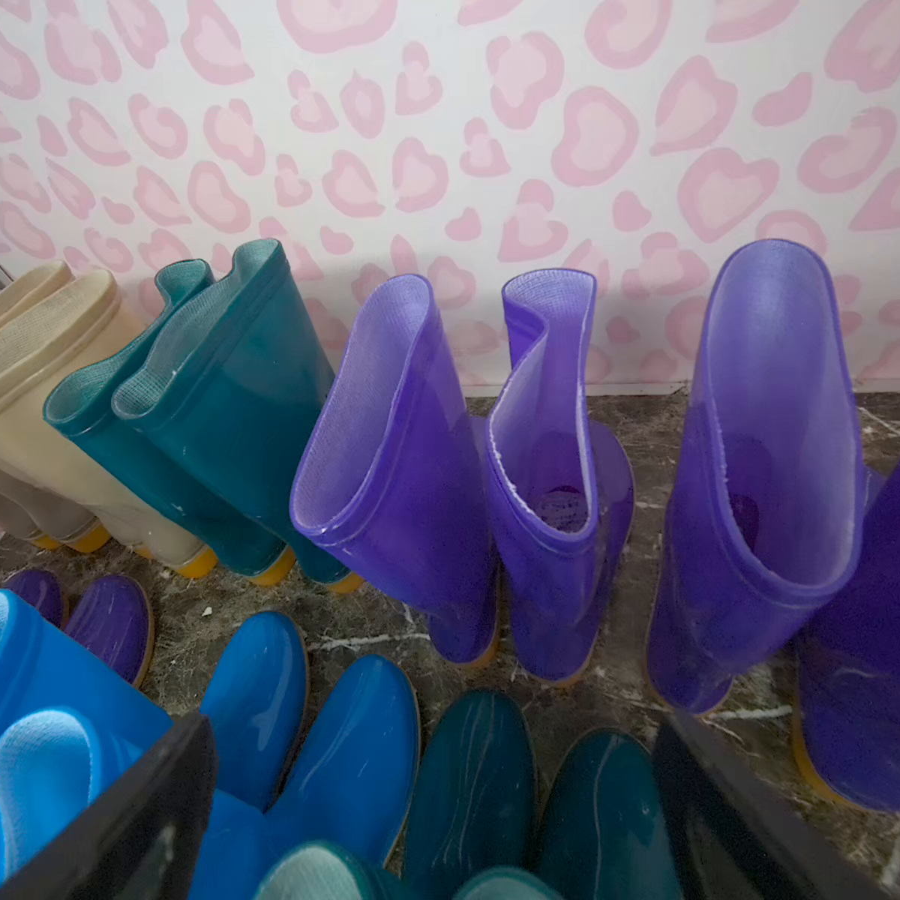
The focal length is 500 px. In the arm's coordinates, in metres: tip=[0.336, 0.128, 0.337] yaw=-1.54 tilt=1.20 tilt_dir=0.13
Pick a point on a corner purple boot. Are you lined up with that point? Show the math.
Corner purple boot: at (387, 495)
Where the gripper would land if lowered straight down: (548, 873)
Error right in the image ≈ -0.040 m
Error up in the image ≈ 0.112 m
Image right, in the arm's axes = (cos(yaw), sin(yaw)) = (cos(-1.54), sin(-1.54)) = (0.031, -1.000)
Image up, in the arm's axes = (-sin(yaw), cos(yaw)) = (1.000, 0.031)
Move = error right · image right + error up · image up = -0.040 · (0.031, -1.000) + 0.112 · (1.000, 0.031) = (0.111, 0.043) m
New position = tip + move = (0.336, 0.128) + (0.111, 0.043) = (0.447, 0.171) m
Distance to move = √(0.111² + 0.043²) = 0.119 m
Lined up (within 0.02 m)? 0.119 ≥ 0.02, so no
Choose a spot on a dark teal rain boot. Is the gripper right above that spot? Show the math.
Dark teal rain boot: at (222, 398)
Where the gripper would land if lowered straight down: (548, 873)
Error right in the image ≈ -0.161 m
Error up in the image ≈ 0.212 m
Image right, in the arm's axes = (cos(yaw), sin(yaw)) = (cos(-1.54), sin(-1.54)) = (0.031, -1.000)
Image up, in the arm's axes = (-sin(yaw), cos(yaw)) = (1.000, 0.031)
Move = error right · image right + error up · image up = -0.161 · (0.031, -1.000) + 0.212 · (1.000, 0.031) = (0.207, 0.168) m
New position = tip + move = (0.336, 0.128) + (0.207, 0.168) = (0.543, 0.296) m
Distance to move = √(0.207² + 0.168²) = 0.267 m
Lined up (within 0.02 m)? 0.267 ≥ 0.02, so no
